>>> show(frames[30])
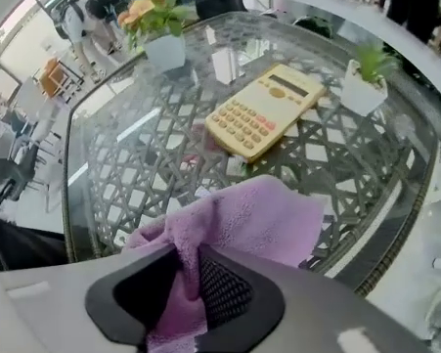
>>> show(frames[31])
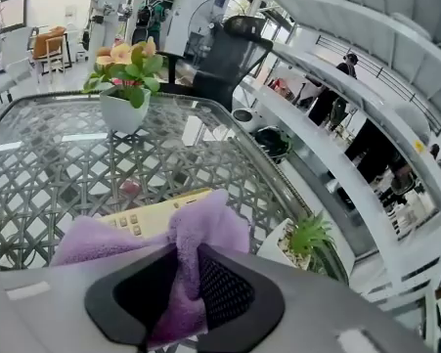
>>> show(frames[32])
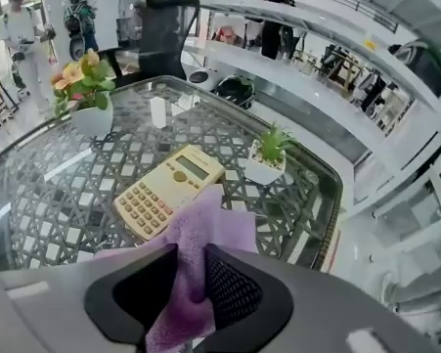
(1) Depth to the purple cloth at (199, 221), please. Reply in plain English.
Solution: It's 10.7cm away.
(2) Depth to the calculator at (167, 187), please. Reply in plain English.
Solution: Roughly 18.3cm from the viewpoint.
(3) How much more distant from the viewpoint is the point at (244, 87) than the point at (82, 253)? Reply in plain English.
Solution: by 102.4cm
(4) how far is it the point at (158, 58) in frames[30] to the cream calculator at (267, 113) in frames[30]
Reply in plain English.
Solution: The distance is about 22.4cm.
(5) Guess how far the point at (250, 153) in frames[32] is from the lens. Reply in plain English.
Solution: 21.0cm.
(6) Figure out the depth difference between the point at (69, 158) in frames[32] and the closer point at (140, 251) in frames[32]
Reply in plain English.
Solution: About 11.5cm.
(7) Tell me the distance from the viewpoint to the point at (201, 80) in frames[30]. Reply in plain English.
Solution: 24.2cm from the camera.
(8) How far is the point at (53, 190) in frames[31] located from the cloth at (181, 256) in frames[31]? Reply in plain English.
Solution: I get 18.9cm.
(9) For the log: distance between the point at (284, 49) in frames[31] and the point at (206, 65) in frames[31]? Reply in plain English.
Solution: About 56.4cm apart.
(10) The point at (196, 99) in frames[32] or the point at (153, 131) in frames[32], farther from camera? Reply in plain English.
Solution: The point at (196, 99) in frames[32] is more distant.
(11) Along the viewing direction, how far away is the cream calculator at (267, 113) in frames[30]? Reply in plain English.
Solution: It's roughly 16.3cm from the lens.
